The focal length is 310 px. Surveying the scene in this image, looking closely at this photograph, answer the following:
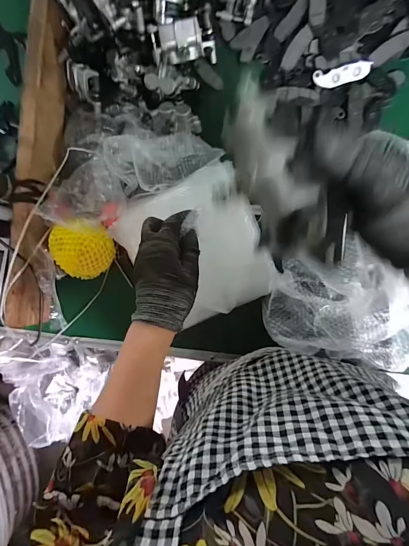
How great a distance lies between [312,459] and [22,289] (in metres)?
0.51

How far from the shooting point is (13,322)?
52.5 cm

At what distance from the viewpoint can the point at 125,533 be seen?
0.19m

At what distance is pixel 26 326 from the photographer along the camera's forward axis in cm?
54.3

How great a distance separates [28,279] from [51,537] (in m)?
0.42

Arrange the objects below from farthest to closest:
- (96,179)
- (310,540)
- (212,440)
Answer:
(96,179)
(212,440)
(310,540)

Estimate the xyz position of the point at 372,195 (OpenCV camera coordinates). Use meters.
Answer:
(0.112, -0.051, 0.210)

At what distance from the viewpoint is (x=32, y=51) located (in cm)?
52.7

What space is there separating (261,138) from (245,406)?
224 mm

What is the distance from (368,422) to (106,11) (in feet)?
2.22

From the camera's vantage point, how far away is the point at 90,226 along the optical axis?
511 millimetres

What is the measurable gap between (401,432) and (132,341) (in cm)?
23.0

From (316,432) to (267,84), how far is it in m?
0.57

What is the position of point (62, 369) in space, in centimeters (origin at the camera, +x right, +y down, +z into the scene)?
(-35.8, 24.2, 78.9)

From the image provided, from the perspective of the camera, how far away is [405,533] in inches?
6.07

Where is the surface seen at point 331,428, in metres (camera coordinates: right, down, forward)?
(0.085, 0.103, 0.210)

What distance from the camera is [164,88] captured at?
0.56m

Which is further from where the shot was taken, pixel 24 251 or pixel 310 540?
pixel 24 251

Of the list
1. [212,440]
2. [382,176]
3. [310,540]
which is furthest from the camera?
[212,440]

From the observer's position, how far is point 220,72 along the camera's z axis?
22.76 inches

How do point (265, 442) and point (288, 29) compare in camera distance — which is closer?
point (265, 442)

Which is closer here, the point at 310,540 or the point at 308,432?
the point at 310,540

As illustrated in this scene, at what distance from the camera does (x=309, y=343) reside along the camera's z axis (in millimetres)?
419
